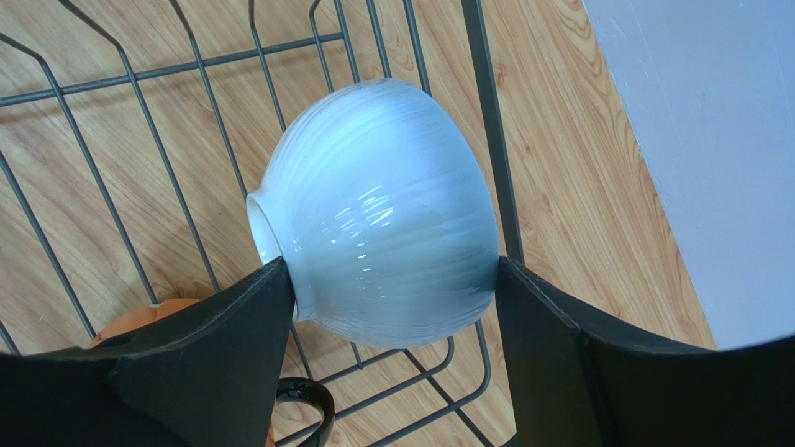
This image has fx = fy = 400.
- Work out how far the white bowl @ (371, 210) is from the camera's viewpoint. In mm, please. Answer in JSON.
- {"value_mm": 125}
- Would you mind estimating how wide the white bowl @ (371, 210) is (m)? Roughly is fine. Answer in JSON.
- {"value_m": 0.07}
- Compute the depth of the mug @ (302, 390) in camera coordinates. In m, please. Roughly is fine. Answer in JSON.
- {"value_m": 0.22}
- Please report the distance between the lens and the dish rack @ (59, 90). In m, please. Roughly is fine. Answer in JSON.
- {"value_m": 0.19}
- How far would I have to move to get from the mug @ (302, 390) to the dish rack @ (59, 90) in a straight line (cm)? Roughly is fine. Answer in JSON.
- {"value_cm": 19}
